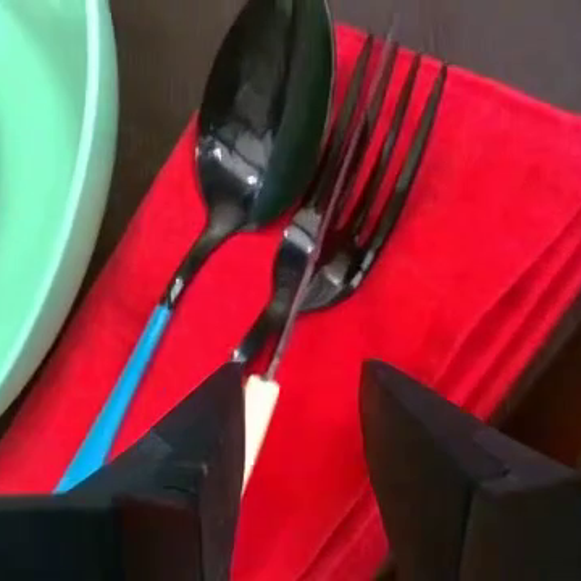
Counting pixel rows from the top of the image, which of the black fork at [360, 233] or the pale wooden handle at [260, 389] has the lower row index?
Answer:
the black fork
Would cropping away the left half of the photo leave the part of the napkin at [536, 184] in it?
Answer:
yes
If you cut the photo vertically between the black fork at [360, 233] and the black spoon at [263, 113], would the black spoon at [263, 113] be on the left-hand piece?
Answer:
yes
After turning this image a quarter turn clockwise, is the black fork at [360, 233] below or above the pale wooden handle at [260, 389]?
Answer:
below
